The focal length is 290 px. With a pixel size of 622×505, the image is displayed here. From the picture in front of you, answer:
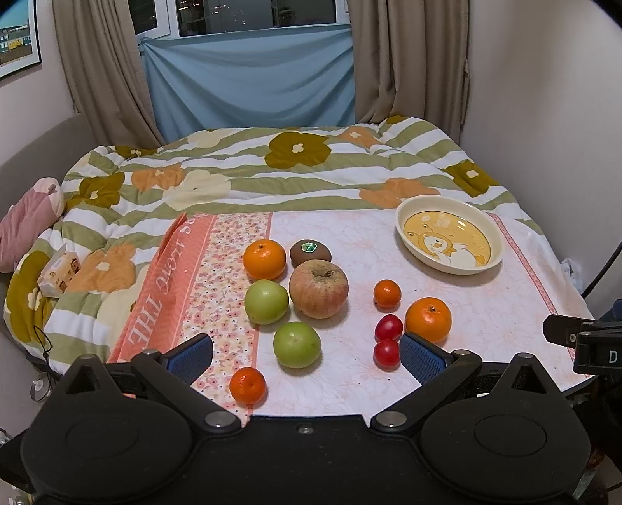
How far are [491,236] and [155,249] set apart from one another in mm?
866

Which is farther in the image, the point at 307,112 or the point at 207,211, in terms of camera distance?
the point at 307,112

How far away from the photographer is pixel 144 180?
0.98 m

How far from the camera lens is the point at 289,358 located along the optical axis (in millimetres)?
297

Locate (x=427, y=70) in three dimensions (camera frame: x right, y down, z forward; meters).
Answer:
(0.625, -1.031, 1.142)

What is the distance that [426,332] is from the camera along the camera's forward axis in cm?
31.0

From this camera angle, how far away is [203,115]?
1427 millimetres

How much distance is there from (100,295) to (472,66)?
188.6 cm

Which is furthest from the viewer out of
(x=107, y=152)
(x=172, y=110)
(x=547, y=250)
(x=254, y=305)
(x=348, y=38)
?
(x=172, y=110)

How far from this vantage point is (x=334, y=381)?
0.31m

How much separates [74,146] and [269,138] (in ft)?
3.42

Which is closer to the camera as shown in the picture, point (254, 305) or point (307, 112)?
point (254, 305)

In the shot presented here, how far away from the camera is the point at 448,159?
105.7 cm

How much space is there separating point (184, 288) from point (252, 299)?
0.14 metres

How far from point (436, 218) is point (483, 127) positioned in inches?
44.98

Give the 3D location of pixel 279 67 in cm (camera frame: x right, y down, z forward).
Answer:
(-14.6, -109.3, 128.9)

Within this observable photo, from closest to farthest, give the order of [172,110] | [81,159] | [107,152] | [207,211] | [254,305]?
[254,305] → [207,211] → [81,159] → [107,152] → [172,110]

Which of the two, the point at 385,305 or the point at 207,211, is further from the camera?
the point at 207,211

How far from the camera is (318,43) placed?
120.1 cm

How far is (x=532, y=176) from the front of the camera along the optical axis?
907mm

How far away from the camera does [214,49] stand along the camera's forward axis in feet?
3.81

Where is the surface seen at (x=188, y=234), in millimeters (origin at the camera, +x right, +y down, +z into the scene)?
(-214, -65, 496)

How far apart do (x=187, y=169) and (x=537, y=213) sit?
146.1 centimetres
